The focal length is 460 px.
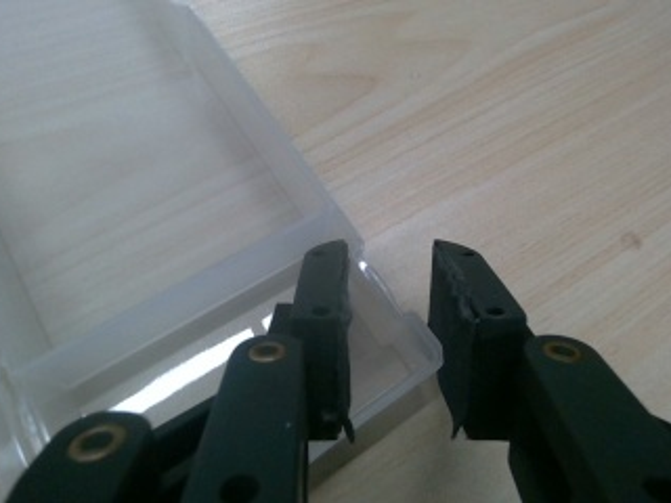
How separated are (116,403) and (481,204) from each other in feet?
0.352

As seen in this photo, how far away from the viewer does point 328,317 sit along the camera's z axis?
0.238 feet

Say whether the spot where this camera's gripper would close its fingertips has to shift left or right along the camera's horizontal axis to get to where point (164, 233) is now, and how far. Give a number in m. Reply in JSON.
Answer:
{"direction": "left", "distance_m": 0.057}

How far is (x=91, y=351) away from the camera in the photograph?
92 mm

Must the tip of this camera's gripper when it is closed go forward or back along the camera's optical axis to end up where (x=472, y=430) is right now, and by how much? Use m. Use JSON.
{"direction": "back", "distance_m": 0.036}

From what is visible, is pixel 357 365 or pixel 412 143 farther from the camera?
pixel 412 143

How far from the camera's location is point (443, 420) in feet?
0.356

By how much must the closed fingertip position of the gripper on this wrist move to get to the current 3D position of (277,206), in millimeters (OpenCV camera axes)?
(-28, -20, 14)

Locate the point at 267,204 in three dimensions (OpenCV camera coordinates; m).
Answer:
(-0.019, -0.013, 0.127)

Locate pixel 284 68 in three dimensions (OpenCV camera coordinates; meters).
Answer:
(-0.017, -0.060, 0.149)

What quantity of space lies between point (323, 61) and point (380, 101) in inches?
0.95

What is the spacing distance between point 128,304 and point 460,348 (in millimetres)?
75

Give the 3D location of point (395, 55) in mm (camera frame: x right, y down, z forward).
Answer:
(21, -68, 157)

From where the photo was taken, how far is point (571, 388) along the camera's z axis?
6.0cm

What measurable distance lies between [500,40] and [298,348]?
0.492 feet

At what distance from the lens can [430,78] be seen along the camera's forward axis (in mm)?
155

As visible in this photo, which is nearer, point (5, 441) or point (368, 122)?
point (5, 441)

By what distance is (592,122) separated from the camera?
6.08 inches

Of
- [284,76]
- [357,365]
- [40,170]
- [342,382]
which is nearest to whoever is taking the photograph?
[342,382]

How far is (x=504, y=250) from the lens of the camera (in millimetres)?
129

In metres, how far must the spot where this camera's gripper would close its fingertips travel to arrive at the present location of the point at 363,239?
0.017

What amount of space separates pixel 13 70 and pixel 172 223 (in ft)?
0.236

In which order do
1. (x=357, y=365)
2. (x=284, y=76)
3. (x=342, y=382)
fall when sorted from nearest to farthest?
(x=342, y=382), (x=357, y=365), (x=284, y=76)

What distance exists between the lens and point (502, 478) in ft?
0.341

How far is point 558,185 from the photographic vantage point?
14.1cm

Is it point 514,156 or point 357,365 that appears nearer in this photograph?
point 357,365

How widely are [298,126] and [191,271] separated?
0.056 metres
